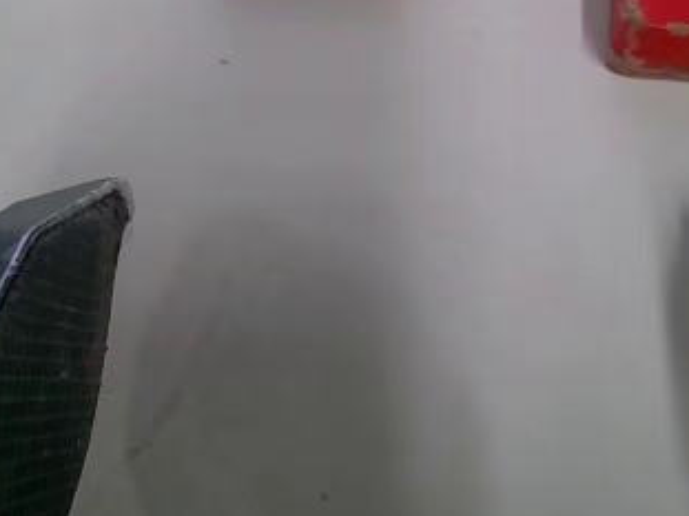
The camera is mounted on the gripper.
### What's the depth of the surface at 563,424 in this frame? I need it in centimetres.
Its depth is about 10.6 cm.

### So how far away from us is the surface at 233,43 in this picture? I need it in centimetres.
I'd say 13.1 cm.

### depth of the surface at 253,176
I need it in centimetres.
Depth: 12.1 cm.

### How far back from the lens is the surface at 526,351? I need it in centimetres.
The surface at 526,351 sits about 11.0 cm away.

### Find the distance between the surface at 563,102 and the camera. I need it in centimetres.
I'd say 12.6 cm.

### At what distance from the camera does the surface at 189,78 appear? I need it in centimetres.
12.8 cm from the camera.

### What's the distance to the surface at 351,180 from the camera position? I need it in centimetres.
I'd estimate 12.1 cm.

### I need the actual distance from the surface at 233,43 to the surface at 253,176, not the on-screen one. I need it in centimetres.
approx 2.4 cm

